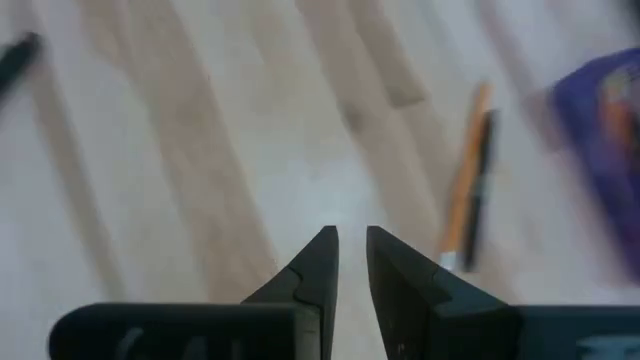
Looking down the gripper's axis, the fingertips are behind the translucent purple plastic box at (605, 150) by 177 millimeters.
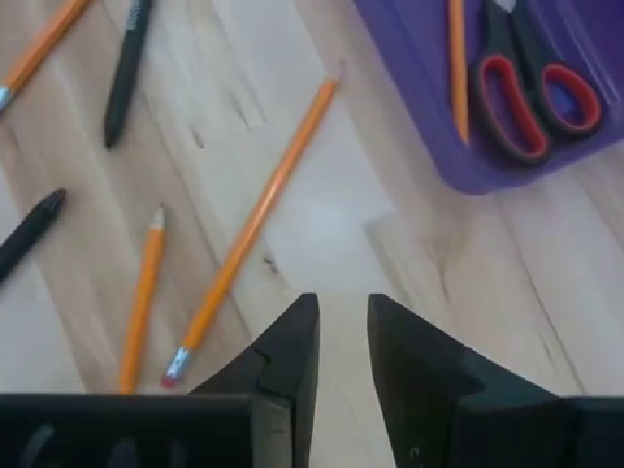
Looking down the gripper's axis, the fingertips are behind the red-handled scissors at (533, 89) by 157 millimeters.
